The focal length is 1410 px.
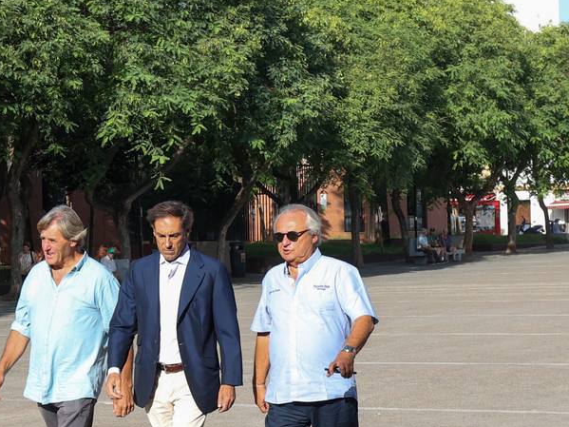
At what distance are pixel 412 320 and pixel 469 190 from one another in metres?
41.4

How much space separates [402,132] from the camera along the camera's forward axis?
43.6 m

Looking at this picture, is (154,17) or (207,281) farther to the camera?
(154,17)

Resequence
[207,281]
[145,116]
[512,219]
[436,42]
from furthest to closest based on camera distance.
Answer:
[512,219] > [436,42] > [145,116] > [207,281]

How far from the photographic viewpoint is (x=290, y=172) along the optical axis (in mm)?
44227

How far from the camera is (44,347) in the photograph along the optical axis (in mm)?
6702

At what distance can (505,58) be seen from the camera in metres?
54.1

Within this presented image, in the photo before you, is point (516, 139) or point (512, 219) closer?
point (516, 139)

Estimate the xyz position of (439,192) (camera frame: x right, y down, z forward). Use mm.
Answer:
(6439, -865, 58869)

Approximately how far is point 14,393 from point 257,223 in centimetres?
5532

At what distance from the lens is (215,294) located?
256 inches

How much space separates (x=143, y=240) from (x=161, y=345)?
156 feet

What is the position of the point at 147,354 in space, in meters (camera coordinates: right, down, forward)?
(-0.63, 0.65, 6.46)

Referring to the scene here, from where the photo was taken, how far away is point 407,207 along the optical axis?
228 ft

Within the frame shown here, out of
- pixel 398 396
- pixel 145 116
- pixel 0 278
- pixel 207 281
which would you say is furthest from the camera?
pixel 0 278

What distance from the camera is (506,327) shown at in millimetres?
21366

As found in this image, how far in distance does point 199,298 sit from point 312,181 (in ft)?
128

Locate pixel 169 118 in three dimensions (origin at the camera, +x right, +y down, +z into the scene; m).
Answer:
(-2.63, -2.17, 32.29)

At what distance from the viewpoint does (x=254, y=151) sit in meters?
38.4

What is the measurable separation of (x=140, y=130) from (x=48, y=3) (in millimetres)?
3593

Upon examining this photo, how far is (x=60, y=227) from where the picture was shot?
263 inches

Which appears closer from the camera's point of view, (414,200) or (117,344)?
(117,344)

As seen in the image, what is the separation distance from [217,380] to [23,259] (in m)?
29.5
